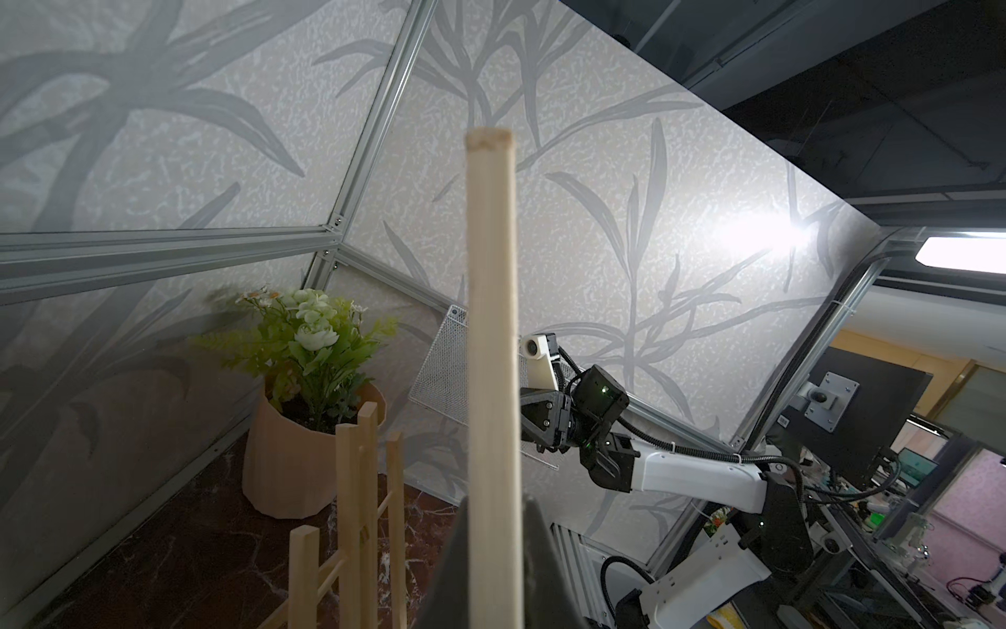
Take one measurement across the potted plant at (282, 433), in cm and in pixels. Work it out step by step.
Physical size ≈ 34.1 cm
Opposite edges: (272, 516), (302, 289)
Size in pixels = √((302 − 272)² + (516 − 289)²) = 229 px
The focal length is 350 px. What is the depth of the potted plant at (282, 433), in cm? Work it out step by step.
Distance from the camera = focal length × physical size / size in pixels = 350 × 34.1 / 229 = 52.1 cm
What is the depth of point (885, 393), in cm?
69.1
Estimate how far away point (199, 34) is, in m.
0.302
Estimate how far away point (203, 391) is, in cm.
54.7
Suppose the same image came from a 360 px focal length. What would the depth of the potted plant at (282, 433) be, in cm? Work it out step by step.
Distance from the camera = focal length × physical size / size in pixels = 360 × 34.1 / 229 = 53.6 cm
